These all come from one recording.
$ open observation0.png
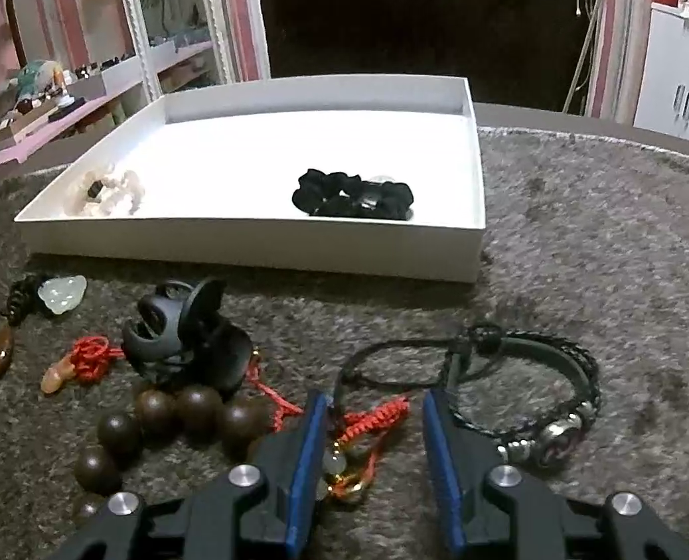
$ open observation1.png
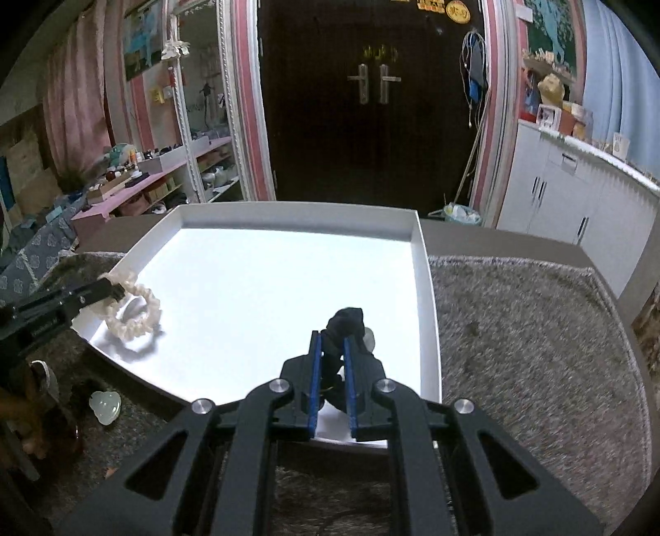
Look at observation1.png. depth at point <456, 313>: 20.5 cm.
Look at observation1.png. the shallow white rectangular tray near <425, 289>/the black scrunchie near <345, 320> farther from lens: The shallow white rectangular tray.
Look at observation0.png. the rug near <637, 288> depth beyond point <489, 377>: 2.3 cm.
